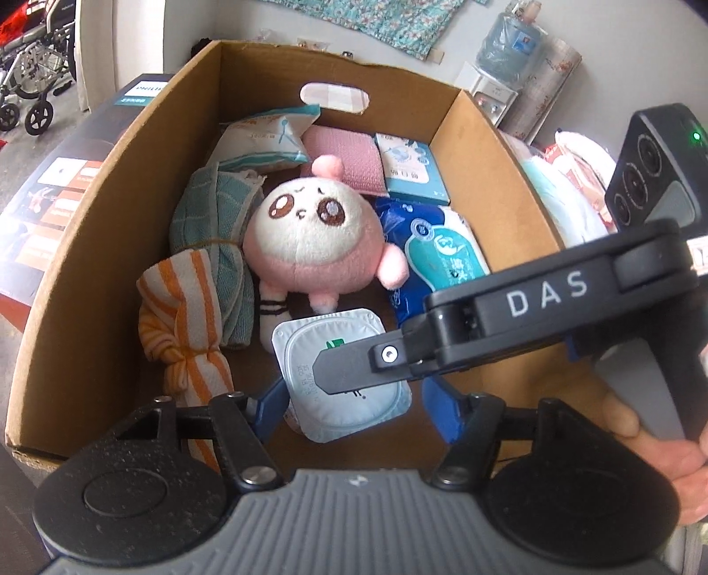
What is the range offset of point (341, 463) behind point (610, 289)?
About 124 millimetres

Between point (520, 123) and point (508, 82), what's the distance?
About 305 millimetres

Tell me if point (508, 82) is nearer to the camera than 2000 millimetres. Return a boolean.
True

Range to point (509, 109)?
About 1593 millimetres

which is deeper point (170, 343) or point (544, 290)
Point (170, 343)

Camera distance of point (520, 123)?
About 1618 millimetres

